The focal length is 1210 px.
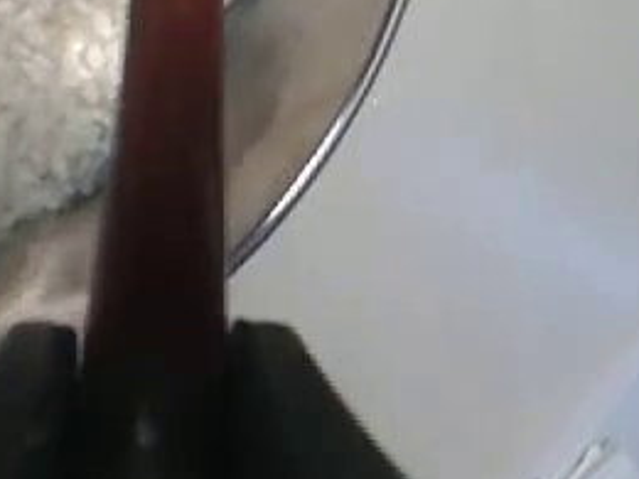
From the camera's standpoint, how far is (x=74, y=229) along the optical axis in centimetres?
21.5

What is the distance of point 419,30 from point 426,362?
159mm

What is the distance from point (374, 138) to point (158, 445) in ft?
0.846

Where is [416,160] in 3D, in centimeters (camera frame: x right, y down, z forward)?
(3.0, -2.5, 38.3)

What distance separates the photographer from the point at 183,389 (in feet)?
0.350

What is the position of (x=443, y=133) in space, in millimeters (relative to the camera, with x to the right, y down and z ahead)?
(39, -33, 388)

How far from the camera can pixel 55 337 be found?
0.110 metres

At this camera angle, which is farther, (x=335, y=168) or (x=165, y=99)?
(x=335, y=168)

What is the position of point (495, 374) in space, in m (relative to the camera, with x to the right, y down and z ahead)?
(0.070, 0.054, 0.521)

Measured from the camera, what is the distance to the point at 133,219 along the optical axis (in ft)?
0.336

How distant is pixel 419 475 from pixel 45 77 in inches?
13.90

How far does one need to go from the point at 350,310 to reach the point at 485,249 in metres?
0.074

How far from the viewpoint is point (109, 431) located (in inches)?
4.17

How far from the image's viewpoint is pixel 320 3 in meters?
0.211

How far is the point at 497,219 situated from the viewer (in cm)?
44.8

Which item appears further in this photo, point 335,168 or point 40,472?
point 335,168

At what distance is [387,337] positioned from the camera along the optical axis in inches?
17.06

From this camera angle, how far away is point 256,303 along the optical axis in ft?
1.175

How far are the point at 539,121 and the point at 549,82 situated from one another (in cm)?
1.6

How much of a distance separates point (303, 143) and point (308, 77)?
1.2 centimetres
